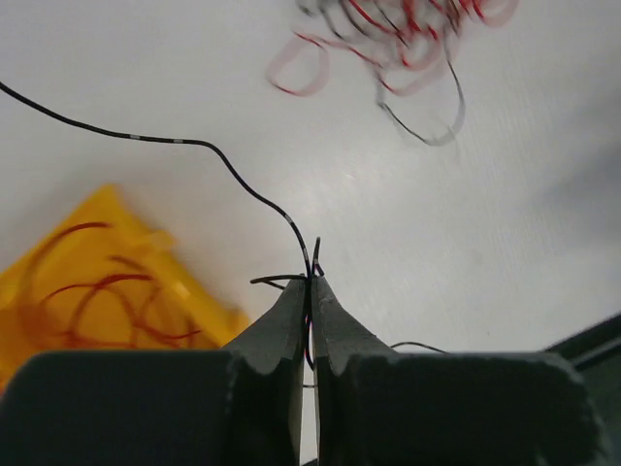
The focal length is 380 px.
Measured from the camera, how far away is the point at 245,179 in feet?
1.004

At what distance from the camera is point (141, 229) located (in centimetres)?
26.6

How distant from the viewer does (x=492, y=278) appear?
0.351m

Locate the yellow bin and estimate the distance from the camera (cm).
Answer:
[97,252], 28.0 cm

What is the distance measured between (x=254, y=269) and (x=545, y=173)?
10.94 inches

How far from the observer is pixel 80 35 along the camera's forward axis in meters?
0.275

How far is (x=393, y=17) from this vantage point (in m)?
0.309

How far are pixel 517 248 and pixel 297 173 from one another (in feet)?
0.709

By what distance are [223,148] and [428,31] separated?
0.642 ft

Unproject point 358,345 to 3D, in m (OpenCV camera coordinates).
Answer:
(0.010, 0.022, 0.081)

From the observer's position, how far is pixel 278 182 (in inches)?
12.21

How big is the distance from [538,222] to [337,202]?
19.3cm

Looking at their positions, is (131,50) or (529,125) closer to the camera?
(131,50)

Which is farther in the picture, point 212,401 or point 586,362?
point 586,362

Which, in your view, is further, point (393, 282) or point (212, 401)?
point (393, 282)

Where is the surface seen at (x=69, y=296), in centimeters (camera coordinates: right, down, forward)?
(-18.1, 4.3, 28.0)

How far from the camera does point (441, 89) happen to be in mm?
323

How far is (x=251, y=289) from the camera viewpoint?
0.318 metres
